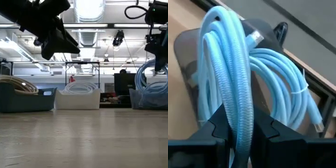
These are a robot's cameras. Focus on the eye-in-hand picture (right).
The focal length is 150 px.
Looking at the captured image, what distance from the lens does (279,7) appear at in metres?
1.72

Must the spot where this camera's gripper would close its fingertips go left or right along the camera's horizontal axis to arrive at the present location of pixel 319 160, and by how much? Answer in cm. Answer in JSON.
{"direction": "right", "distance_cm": 2.5}

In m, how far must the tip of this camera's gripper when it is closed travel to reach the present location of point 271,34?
0.16

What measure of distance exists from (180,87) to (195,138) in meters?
0.21

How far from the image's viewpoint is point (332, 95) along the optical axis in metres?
0.33

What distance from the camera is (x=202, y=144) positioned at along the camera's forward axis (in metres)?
0.03

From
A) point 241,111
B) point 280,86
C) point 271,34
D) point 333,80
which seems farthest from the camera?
point 333,80

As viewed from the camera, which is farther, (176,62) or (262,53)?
(176,62)

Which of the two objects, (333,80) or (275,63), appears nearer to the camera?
(275,63)

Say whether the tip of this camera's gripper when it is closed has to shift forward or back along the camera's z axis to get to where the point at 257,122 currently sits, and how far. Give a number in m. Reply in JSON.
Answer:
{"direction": "back", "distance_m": 0.031}

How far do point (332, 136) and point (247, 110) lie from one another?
30.7cm

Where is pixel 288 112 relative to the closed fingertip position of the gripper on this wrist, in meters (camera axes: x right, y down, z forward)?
(0.054, 0.017, 0.092)

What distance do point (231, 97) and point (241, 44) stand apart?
29 millimetres

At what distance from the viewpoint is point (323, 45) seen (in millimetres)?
1818

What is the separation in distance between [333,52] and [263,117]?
2016 mm

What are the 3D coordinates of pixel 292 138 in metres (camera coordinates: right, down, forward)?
(0.016, 0.022, 0.064)

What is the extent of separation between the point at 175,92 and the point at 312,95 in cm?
26.2

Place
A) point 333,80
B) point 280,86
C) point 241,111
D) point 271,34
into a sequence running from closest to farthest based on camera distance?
point 241,111 < point 280,86 < point 271,34 < point 333,80

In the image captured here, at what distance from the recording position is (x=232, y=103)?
2.96 inches

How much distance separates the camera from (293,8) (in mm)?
1773

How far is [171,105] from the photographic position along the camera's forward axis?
0.747 ft

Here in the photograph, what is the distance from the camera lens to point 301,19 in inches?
70.34

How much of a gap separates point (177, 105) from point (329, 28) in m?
2.08

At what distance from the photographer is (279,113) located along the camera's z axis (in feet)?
0.64

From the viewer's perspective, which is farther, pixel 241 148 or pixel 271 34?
pixel 271 34

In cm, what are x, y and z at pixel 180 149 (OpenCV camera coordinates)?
(-1.6, 1.5, 3.3)

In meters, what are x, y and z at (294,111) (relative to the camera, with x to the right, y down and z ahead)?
(0.052, 0.035, 0.204)
